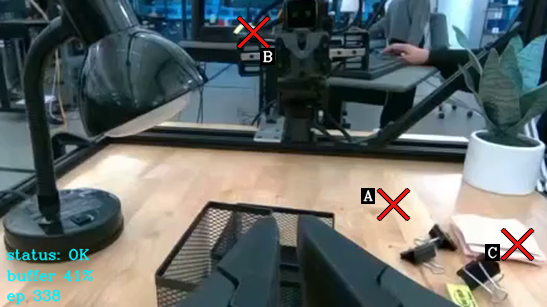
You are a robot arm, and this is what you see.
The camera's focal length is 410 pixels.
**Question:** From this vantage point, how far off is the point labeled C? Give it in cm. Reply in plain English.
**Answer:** Close to 45.3 cm.

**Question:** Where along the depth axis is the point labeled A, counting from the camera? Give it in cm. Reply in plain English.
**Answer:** 56.8 cm.

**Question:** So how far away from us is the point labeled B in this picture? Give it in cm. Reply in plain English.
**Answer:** 62.5 cm.

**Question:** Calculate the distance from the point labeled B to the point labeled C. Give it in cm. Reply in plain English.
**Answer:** The distance is about 44.2 cm.

